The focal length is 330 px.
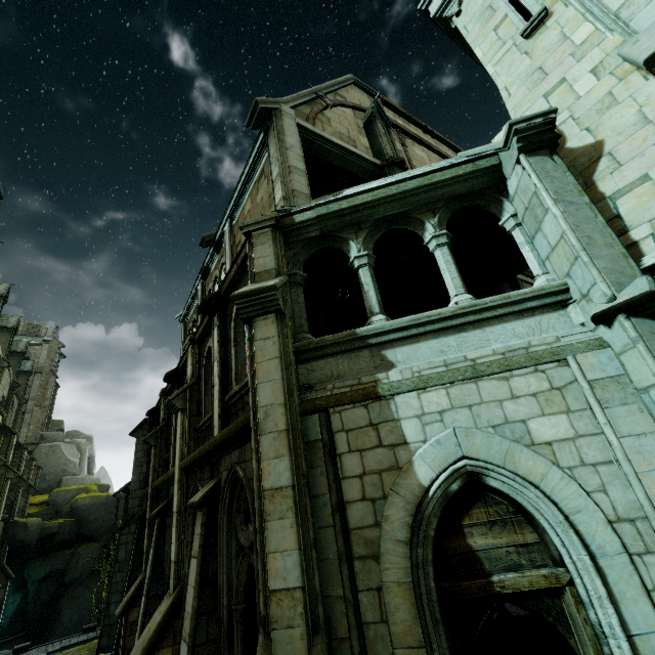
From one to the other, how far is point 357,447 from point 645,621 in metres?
3.12

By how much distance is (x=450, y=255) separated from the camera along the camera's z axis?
18.3ft

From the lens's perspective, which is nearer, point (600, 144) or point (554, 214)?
point (554, 214)

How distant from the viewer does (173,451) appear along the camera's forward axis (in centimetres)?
1037

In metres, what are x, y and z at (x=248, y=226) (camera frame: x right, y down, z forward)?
(-1.48, -1.88, 6.11)

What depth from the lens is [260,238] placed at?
6.01 meters

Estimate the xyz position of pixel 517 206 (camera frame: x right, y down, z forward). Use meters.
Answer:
(3.18, -2.03, 5.48)

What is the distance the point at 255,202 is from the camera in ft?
35.3

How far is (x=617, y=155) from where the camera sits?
15.5ft

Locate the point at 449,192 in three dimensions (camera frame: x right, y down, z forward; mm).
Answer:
(2176, -2395, 5828)

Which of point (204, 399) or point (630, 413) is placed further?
point (204, 399)

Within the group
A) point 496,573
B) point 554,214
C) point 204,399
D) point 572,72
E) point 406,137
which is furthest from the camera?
point 406,137

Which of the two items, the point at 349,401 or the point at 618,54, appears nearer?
the point at 349,401

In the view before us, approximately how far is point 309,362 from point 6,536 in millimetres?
36345

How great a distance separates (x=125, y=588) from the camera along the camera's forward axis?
12.2 m

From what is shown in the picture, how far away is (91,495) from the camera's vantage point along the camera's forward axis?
3428 cm

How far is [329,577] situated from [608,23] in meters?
8.96

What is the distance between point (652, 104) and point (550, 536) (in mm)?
5792

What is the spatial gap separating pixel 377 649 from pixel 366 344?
349 cm

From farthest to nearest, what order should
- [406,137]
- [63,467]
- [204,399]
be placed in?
[63,467]
[406,137]
[204,399]

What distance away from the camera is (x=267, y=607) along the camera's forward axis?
3629mm

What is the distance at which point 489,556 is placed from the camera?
12.0ft

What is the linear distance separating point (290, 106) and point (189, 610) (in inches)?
496
